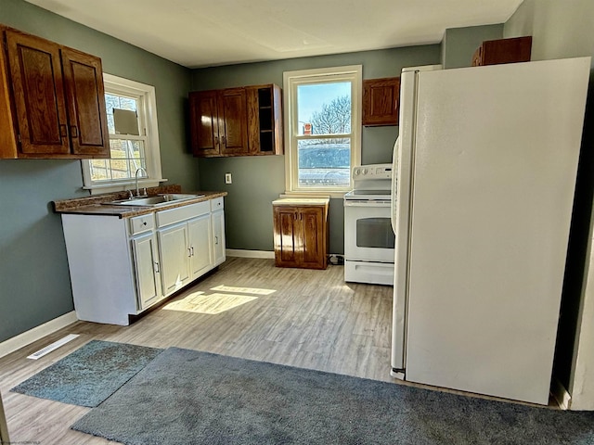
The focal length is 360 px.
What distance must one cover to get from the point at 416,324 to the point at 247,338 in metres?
1.25

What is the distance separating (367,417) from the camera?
1783 millimetres

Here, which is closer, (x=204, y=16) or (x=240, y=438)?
(x=240, y=438)

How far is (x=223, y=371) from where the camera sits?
7.22 feet

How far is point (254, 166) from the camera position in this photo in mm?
4629

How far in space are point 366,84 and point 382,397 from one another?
3146mm

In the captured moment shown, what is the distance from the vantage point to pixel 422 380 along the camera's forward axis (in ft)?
6.68

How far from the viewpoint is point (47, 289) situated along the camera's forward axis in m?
2.77

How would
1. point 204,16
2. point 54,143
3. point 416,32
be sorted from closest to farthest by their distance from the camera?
point 54,143
point 204,16
point 416,32

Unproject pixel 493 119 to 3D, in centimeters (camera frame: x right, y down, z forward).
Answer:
(94, -50, 170)

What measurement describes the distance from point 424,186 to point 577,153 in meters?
0.67

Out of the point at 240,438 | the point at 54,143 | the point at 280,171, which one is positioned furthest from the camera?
the point at 280,171

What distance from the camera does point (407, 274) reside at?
1964 mm

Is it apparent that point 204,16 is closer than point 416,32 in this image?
Yes

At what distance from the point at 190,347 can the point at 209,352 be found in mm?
174

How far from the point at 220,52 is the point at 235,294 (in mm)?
2656

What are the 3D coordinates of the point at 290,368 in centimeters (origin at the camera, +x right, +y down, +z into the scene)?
(-4, 92, 222)

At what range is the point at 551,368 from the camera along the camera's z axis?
5.95ft

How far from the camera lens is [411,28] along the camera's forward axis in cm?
333

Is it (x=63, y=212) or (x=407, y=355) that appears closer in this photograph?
(x=407, y=355)

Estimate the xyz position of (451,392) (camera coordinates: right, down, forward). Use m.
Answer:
(0.86, 0.94, 1.97)

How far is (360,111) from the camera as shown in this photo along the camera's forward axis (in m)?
4.17

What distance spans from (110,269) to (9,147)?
1080mm
